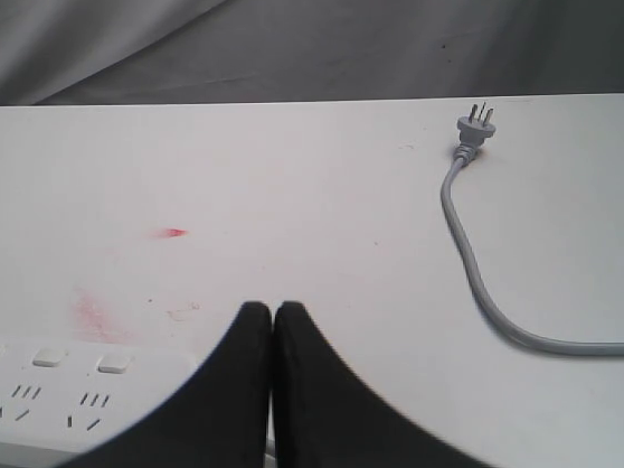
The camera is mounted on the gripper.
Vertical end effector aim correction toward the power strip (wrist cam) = down
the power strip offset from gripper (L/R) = 13.0 centimetres to the left
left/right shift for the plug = 19.6 centimetres to the right
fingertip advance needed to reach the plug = 40.0 centimetres
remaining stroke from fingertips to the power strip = 15.1 centimetres
